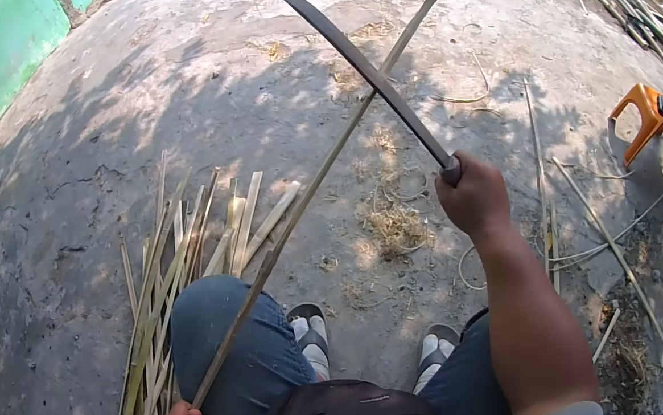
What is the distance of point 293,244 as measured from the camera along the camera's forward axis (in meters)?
0.871

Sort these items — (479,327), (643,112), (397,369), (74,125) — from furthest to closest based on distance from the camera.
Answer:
(74,125) → (643,112) → (397,369) → (479,327)

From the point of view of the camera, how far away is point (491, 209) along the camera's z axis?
15.23 inches

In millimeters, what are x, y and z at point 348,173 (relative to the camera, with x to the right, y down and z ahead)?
(46, -95, 974)

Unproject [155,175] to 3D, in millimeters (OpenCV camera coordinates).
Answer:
(-548, -108, 993)

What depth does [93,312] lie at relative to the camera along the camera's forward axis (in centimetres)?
75.1

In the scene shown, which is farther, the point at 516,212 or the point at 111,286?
the point at 516,212

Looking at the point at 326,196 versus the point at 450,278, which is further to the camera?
the point at 326,196

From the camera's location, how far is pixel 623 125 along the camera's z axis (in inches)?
39.95

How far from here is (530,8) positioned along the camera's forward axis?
1418 mm

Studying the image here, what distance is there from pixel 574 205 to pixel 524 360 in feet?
2.659

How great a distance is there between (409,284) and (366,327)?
5.90 inches

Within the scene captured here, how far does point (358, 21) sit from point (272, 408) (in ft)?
4.758

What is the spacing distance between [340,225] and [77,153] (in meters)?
1.006

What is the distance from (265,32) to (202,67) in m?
0.319

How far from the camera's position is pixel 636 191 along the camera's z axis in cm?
86.3

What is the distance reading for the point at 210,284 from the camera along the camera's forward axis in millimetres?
404

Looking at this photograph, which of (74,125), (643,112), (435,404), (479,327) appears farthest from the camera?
(74,125)

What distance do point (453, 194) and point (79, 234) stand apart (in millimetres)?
1024

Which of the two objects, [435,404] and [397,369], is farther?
[397,369]

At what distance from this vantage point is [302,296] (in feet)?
2.648

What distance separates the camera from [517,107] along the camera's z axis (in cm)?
106.0

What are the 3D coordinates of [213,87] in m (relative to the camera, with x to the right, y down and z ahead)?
(-0.433, -0.448, 1.191)
